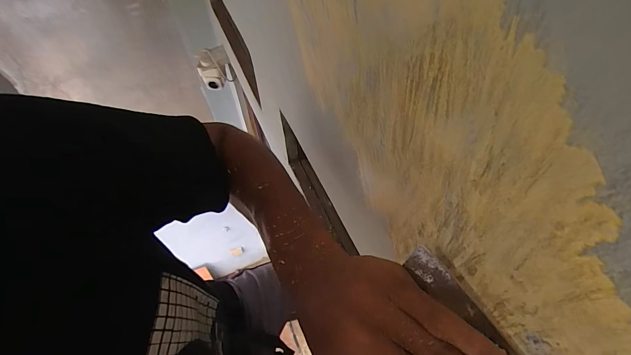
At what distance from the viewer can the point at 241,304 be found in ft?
2.049

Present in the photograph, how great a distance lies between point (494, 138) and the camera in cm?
12.9

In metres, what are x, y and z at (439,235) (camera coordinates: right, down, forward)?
(0.072, 0.034, 0.200)

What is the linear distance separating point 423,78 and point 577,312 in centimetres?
10.9

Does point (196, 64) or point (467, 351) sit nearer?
point (467, 351)

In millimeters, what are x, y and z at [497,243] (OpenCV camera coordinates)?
(80, 29, 152)

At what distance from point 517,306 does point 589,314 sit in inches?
1.49

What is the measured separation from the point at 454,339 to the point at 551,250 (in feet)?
0.244

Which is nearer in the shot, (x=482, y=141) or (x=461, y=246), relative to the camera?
(x=482, y=141)

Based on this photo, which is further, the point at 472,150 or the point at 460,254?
the point at 460,254

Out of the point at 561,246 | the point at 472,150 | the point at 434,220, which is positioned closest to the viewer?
the point at 561,246

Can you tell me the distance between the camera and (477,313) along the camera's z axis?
0.178 m

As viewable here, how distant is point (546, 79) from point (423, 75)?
0.206 ft

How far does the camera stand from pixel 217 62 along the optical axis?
1.062 m

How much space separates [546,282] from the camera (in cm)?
13.2

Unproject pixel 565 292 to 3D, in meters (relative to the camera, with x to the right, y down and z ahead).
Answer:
(0.091, 0.042, 0.125)

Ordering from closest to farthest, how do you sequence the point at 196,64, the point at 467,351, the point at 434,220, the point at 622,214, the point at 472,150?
the point at 622,214 < the point at 472,150 < the point at 467,351 < the point at 434,220 < the point at 196,64

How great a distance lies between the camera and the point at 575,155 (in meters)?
0.101

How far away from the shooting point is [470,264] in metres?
0.179

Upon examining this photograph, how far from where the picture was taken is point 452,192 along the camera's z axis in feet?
0.554

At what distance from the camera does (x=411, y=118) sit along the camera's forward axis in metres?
0.181

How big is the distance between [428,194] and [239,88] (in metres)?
1.050

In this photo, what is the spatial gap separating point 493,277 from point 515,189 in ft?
0.180
